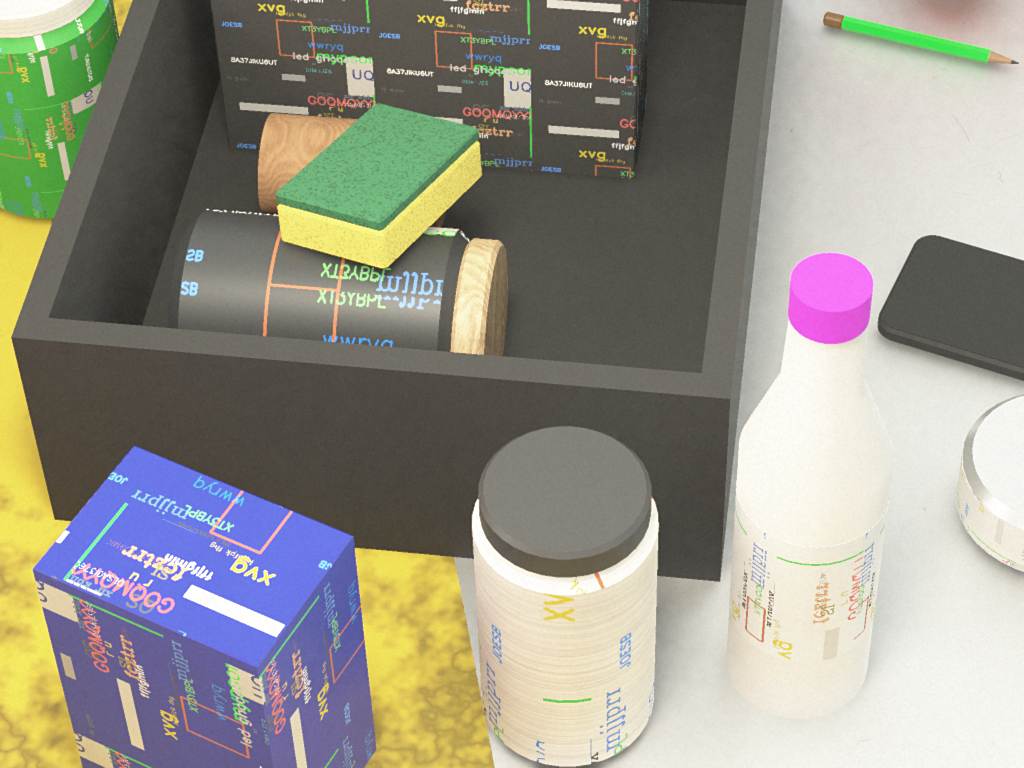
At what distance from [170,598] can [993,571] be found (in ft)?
1.253

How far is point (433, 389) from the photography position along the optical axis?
109.6cm

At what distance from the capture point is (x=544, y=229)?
1310 mm

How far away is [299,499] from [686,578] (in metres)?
0.173

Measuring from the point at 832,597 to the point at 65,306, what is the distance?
35.0 cm

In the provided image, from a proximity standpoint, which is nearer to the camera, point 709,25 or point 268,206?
point 268,206

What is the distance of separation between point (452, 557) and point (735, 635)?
0.143 m

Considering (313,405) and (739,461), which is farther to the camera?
(313,405)

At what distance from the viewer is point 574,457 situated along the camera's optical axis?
102.8 cm

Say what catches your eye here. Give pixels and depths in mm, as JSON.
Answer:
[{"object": "box", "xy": [206, 628], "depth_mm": 976}, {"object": "pencil", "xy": [914, 39], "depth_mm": 1395}]

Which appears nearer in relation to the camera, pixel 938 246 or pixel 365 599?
pixel 365 599

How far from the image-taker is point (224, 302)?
3.845ft

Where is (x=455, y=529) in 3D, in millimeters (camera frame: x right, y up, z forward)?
(-25, -64, 1162)

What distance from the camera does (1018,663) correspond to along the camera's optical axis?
113.1 cm

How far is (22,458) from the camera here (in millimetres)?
1223

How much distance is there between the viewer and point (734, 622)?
1.099 m

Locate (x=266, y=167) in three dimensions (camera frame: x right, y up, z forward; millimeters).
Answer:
(-119, 105, 1284)

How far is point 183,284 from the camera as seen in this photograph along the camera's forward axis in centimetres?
117.5
